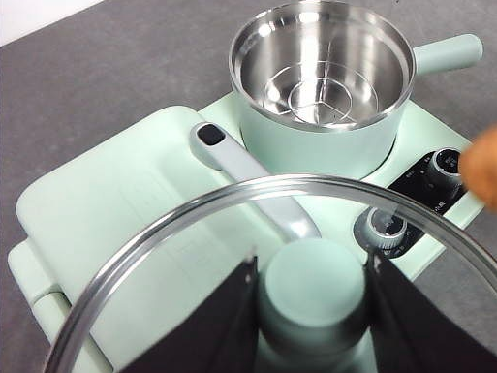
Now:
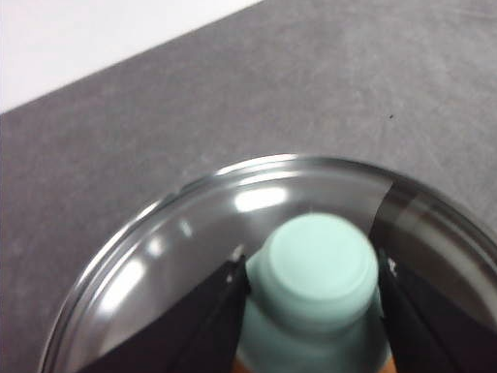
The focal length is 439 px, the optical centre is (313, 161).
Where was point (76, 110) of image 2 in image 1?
out of view
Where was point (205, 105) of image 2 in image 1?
out of view
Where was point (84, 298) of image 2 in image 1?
moved
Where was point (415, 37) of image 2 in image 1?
out of view
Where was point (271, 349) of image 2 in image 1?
moved
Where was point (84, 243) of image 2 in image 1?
[203, 60]
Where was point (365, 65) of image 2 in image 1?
out of view
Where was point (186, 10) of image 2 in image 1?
out of view
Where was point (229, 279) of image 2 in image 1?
on the gripper
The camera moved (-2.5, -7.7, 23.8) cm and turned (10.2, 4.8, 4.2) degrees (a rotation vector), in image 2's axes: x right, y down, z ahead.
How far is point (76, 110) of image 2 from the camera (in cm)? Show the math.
In image 1: out of view, so can't triangulate
Depth by eye ≈ 43.8 cm
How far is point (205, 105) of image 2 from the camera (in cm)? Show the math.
In image 1: out of view, so can't triangulate
Depth by eye ≈ 45.3 cm
